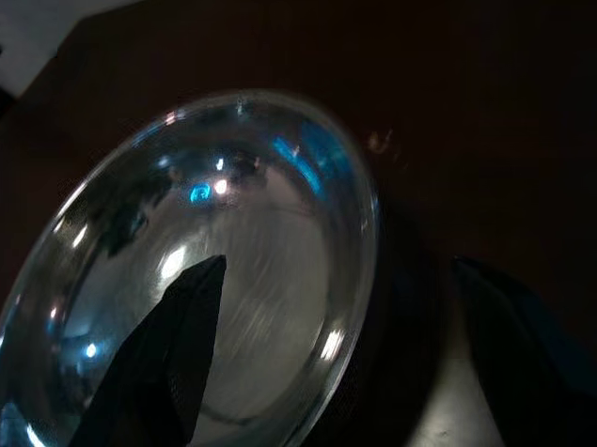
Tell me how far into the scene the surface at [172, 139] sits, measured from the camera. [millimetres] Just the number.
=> 198
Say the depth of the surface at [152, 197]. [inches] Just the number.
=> 8.4
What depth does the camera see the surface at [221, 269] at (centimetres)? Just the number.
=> 10.4
